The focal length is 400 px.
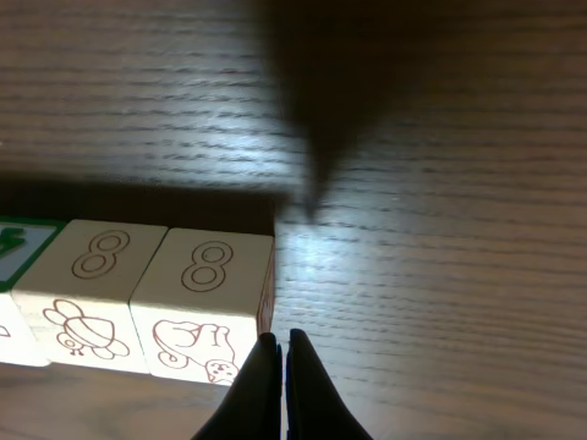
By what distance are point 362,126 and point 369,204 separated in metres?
0.02

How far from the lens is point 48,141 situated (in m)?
0.10

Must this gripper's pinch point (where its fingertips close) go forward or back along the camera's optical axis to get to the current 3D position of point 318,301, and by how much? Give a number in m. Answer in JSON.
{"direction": "forward", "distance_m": 0.029}

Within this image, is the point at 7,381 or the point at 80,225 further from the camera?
the point at 7,381

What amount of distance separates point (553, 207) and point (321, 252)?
58 millimetres

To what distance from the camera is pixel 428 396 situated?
147 millimetres

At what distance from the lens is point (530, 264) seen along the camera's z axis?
108mm

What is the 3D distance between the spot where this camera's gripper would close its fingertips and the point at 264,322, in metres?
0.01

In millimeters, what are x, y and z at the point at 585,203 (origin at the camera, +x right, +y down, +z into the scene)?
(69, -4, 96)

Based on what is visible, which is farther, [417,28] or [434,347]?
[434,347]

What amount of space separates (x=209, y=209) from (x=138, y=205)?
0.80 inches

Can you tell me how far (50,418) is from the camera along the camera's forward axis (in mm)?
191

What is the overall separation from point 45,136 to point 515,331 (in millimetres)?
144

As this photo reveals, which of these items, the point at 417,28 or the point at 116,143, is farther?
the point at 116,143

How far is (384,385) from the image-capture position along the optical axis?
5.74 inches

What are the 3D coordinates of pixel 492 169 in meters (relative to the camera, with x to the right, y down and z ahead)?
(0.046, -0.012, 0.093)

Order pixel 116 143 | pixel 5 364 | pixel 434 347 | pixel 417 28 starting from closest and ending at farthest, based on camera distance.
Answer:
pixel 417 28, pixel 116 143, pixel 434 347, pixel 5 364

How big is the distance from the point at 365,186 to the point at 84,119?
70 millimetres

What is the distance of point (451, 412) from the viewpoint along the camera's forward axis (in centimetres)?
15.2

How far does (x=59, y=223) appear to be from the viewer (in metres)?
0.11

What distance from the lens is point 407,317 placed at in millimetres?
124

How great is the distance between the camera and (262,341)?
0.08 meters

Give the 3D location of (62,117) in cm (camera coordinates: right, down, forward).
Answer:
(-5.7, -2.5, 9.4)

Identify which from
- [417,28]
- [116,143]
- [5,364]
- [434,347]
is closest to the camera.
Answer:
[417,28]

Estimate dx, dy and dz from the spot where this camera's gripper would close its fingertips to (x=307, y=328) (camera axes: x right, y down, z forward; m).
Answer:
(0.009, 0.001, 0.037)

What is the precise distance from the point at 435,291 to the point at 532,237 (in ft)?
0.09

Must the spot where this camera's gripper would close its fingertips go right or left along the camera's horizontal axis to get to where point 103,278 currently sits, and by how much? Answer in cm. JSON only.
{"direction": "left", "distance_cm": 4.1}
